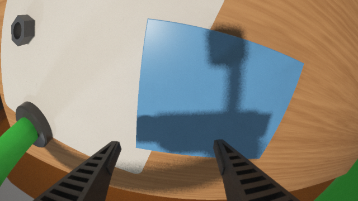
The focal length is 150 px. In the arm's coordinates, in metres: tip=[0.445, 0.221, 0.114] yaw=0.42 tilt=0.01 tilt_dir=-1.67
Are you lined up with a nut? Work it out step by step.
Nut: at (25, 29)
Going straight down, the gripper lands at: (169, 109)
Gap right in the picture ≈ -0.188 m
Gap up in the picture ≈ 0.116 m
Picture right, in the arm's axes = (cos(yaw), sin(yaw)) = (cos(0.42), sin(0.42)) = (0.913, 0.408)
Picture up, in the arm's axes = (-sin(yaw), cos(yaw)) = (-0.408, 0.913)
Move = gap right × picture right + gap up × picture up = -0.188 × (0.913, 0.408) + 0.116 × (-0.408, 0.913) = (-0.219, 0.029) m
Target = tip + move = (0.445, 0.221) + (-0.219, 0.029) = (0.226, 0.250) m
Length of the move = √((-0.219)² + 0.029²) = 0.221 m
Lined up (within 0.02 m)? 0.221 ≥ 0.02, so no
